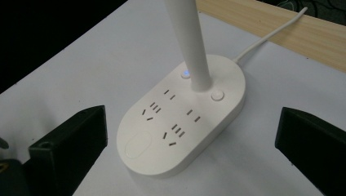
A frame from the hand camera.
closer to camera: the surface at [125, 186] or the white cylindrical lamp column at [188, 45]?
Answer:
the white cylindrical lamp column at [188, 45]
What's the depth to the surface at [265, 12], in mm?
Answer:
approx. 316 mm
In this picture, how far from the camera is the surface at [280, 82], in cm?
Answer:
approx. 22.2 cm
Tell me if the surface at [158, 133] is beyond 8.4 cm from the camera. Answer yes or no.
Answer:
yes
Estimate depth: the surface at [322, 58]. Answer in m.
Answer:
approx. 0.243 m
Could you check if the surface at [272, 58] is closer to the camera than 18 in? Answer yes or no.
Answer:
yes
